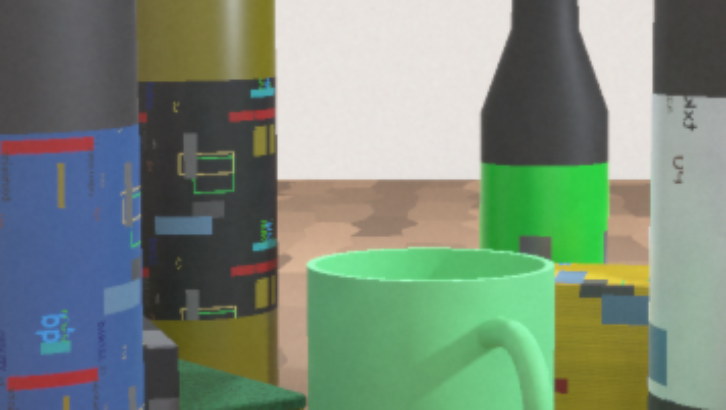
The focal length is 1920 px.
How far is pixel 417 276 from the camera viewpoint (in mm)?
734

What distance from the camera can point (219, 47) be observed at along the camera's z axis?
0.91m

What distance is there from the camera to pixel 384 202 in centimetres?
183.8

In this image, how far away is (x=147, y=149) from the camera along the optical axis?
91.2 cm

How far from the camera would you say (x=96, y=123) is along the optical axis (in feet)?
1.82

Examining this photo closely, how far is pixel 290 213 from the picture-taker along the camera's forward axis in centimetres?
175.3

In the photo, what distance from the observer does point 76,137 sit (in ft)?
1.81

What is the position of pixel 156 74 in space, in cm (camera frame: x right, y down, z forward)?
(-9.8, -6.2, 90.7)

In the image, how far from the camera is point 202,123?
0.91 metres

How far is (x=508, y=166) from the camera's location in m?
0.90
